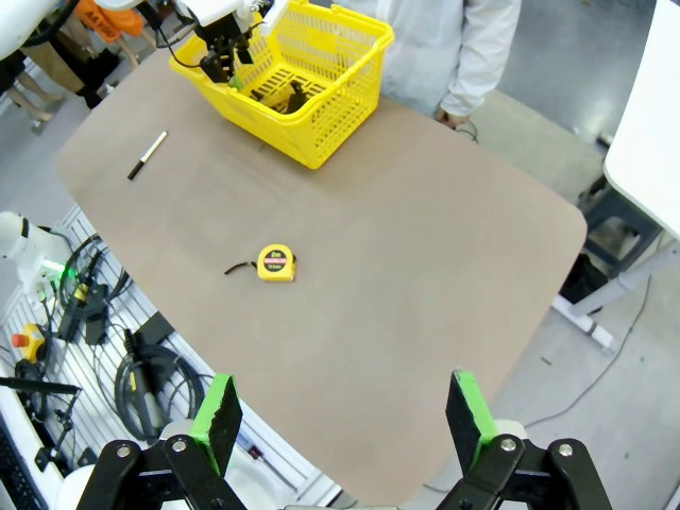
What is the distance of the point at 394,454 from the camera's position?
0.506 meters

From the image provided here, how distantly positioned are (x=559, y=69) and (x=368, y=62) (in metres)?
2.025

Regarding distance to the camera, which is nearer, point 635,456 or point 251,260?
point 251,260

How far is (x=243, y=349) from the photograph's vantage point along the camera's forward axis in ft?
1.941

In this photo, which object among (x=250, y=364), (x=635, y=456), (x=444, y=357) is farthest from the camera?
(x=635, y=456)

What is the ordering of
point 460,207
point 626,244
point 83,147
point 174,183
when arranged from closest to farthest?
point 460,207
point 174,183
point 83,147
point 626,244

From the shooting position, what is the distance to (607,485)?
3.645 ft

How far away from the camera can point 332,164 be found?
684mm

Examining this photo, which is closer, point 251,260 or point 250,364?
point 250,364

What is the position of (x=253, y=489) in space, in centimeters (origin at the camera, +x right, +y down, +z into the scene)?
(-15.8, 41.3, 61.1)

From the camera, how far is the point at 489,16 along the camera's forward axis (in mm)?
618

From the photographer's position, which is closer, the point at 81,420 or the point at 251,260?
the point at 251,260

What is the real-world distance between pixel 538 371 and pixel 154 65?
168.9cm

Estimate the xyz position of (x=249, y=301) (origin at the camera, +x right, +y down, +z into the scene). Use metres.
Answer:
(-0.148, 0.062, 0.618)

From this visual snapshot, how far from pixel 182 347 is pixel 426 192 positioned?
0.579 meters

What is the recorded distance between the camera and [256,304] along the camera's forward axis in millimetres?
614

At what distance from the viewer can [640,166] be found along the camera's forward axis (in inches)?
24.07

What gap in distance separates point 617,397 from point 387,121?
4.725 ft

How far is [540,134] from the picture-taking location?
170.8cm

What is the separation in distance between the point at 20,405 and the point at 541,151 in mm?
2269

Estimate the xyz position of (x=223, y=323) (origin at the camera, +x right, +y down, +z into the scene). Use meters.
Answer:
(-0.191, 0.099, 0.611)

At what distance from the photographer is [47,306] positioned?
0.803 m

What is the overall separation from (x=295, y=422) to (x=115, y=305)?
57.1 cm
